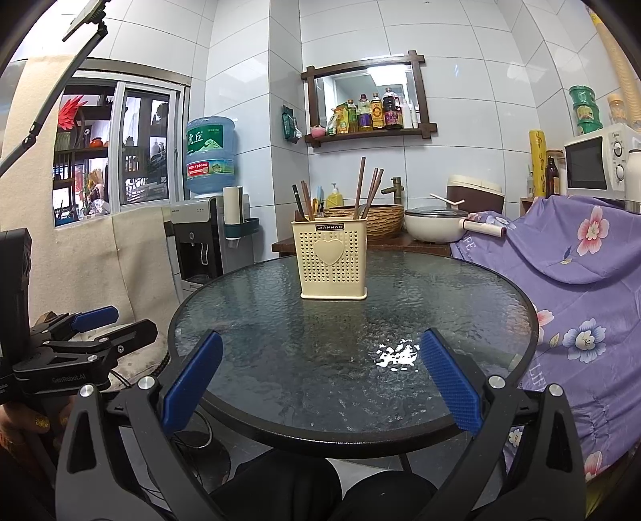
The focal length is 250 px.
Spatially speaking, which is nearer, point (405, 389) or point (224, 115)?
point (405, 389)

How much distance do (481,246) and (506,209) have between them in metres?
0.59

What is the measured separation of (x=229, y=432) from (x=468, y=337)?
102.7 centimetres

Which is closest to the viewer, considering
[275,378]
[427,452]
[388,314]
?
[275,378]

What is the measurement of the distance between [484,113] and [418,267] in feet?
3.64

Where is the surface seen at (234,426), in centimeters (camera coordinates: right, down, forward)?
(-8.7, 17.1, 19.8)

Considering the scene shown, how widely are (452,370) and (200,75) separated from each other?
1791 mm

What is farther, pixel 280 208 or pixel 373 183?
pixel 280 208

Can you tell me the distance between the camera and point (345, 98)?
4.224 feet

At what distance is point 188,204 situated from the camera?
3.341 feet

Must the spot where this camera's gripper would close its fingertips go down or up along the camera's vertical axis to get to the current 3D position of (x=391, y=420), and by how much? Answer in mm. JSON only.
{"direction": "down", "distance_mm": 116}

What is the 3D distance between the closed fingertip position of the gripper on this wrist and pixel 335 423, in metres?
0.14

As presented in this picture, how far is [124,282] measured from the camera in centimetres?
87.5

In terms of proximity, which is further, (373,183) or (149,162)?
(149,162)

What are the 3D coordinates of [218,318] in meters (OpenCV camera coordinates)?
(-0.192, 0.113, 0.428)

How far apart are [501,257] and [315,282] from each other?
0.67 metres

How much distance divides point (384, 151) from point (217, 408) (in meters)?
1.40

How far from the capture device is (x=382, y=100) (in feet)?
3.69

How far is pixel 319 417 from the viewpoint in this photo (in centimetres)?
20.4

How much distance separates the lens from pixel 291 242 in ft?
3.83

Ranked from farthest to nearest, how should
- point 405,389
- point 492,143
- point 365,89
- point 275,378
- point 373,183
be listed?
1. point 365,89
2. point 492,143
3. point 373,183
4. point 275,378
5. point 405,389

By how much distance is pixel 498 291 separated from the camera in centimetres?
43.1

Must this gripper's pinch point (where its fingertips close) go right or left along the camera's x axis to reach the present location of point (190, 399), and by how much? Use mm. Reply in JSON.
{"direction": "left", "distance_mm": 52}

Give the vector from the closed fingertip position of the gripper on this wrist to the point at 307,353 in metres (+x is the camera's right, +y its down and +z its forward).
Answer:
(-0.018, 0.091, 0.187)

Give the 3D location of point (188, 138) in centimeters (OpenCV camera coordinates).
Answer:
(-65.7, -59.9, 99.2)

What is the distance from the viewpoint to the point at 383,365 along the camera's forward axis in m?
0.28

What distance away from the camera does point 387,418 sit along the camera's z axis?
0.19 meters
